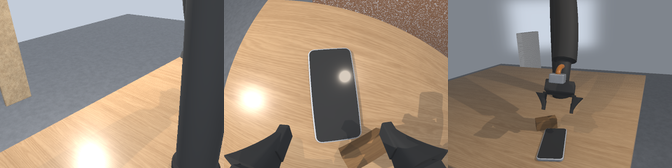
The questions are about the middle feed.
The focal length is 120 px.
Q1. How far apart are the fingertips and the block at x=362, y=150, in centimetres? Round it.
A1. 8

